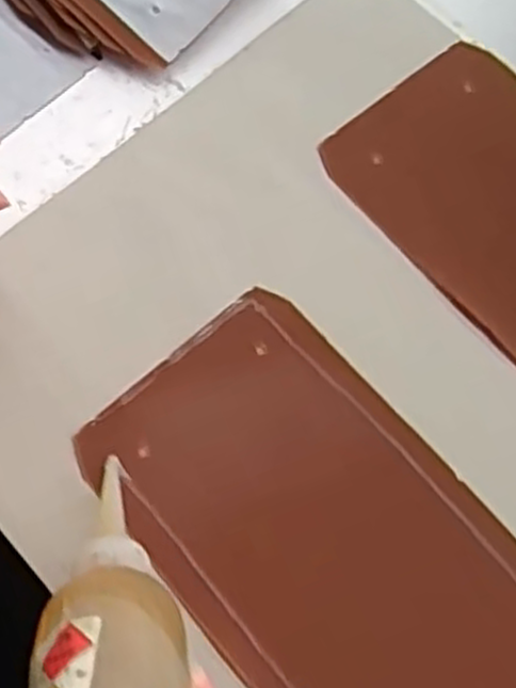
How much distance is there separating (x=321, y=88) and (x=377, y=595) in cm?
25.9

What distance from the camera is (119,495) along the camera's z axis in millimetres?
371

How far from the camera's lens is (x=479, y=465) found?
0.406m

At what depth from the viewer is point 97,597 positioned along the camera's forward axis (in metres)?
0.284

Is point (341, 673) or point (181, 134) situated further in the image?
point (181, 134)

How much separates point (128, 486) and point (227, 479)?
0.045 m

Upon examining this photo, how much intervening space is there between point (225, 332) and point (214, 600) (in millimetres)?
120

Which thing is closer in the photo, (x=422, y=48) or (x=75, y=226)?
(x=75, y=226)

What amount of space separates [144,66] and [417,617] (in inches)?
11.86

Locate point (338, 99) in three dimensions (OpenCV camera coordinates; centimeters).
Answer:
(4.4, -13.5, 45.4)

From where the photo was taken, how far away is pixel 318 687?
0.373 m

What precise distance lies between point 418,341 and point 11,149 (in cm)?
22.7

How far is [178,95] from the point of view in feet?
1.450

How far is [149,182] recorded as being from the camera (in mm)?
423

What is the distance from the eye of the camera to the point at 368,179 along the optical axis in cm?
44.4

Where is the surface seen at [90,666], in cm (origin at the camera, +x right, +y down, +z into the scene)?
(-5.1, 9.5, 25.7)

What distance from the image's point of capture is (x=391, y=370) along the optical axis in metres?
0.414

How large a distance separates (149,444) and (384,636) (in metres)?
0.128

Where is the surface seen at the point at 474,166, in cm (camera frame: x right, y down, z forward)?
(11.5, -9.6, 45.6)

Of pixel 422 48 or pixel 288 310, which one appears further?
pixel 422 48

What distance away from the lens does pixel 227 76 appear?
447 mm

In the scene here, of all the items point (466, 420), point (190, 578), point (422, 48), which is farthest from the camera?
point (422, 48)

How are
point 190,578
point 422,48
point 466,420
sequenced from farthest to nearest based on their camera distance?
point 422,48
point 466,420
point 190,578
